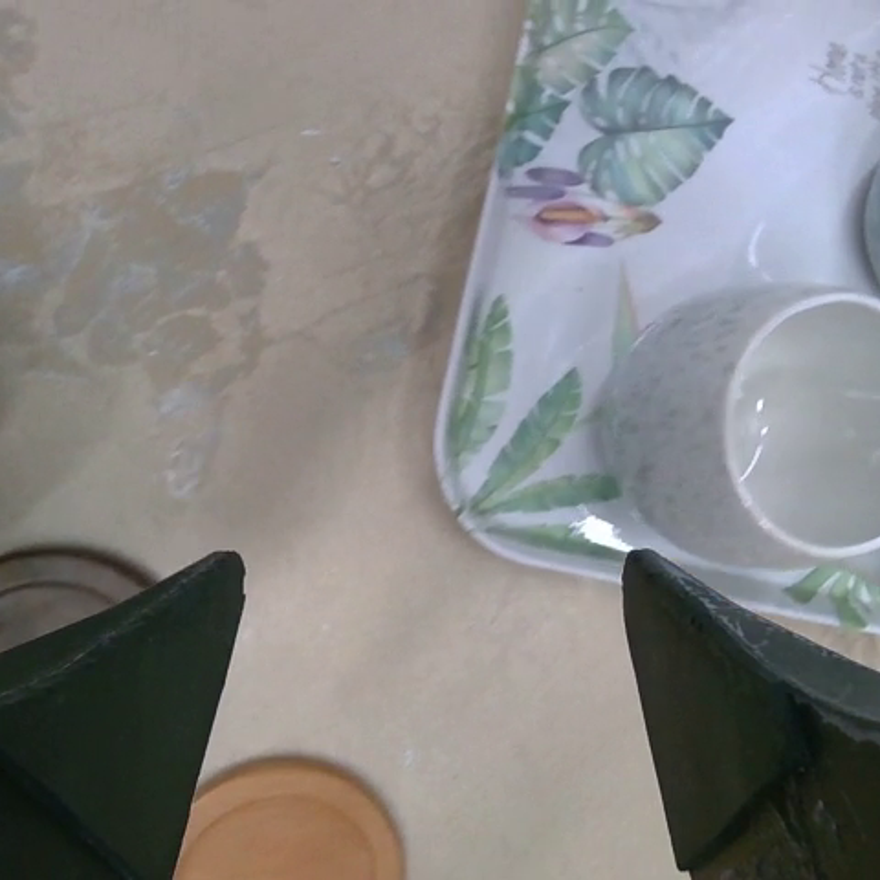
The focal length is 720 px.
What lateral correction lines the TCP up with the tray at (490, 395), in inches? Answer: right: 0.6 inches
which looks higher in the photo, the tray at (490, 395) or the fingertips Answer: the tray at (490, 395)
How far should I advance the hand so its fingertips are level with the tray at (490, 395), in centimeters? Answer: about 11.5 centimeters
